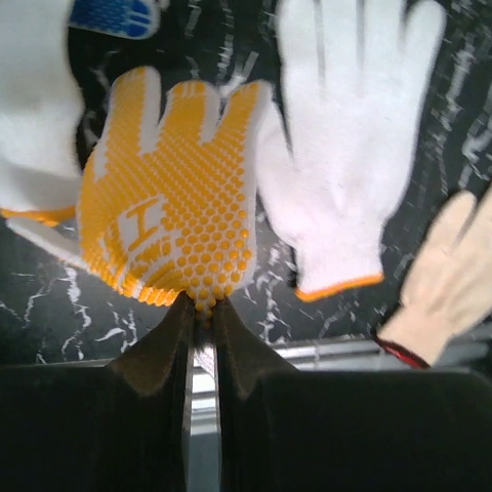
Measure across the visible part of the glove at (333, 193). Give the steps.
Real size ≈ 20.0 cm
Endpoints: (317, 298), (359, 28)
Size in pixels = √((359 - 317)² + (298 - 28)²) = 273 px
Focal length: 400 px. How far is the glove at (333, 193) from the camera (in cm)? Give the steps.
Depth = focal length × real size / size in pixels = 400 × 20.0 / 273 = 29.3 cm
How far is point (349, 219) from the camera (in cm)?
31.7
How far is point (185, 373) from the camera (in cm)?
8.0
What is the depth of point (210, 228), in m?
0.135
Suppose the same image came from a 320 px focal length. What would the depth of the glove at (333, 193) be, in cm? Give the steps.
Depth = focal length × real size / size in pixels = 320 × 20.0 / 273 = 23.4 cm
